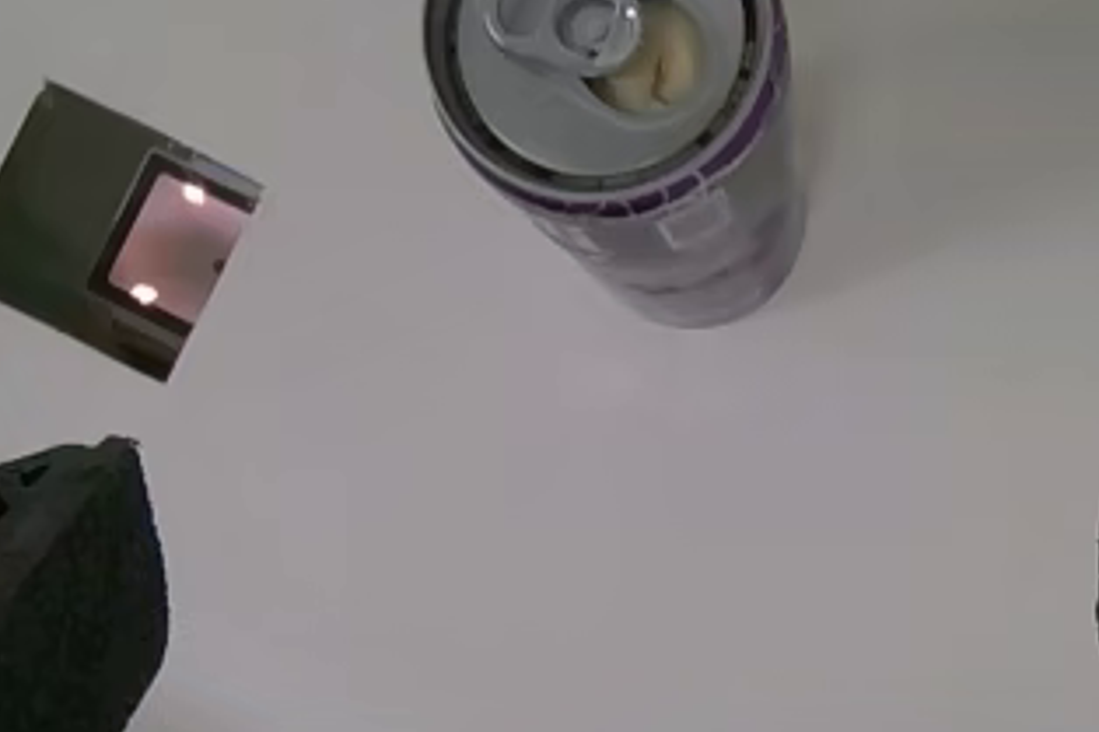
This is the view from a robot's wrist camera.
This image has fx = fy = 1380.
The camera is 0.35 metres above the table.
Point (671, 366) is 0.00 metres above the table.
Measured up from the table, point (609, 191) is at 0.15 metres.
